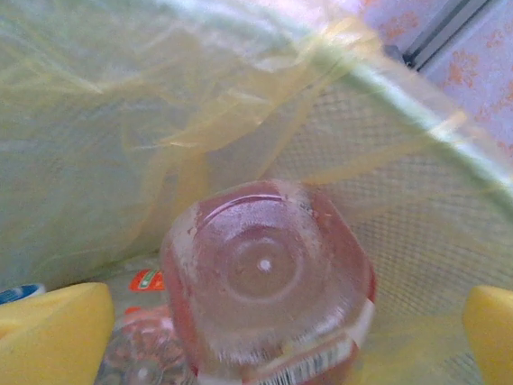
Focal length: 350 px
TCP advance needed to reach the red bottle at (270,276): 2 centimeters
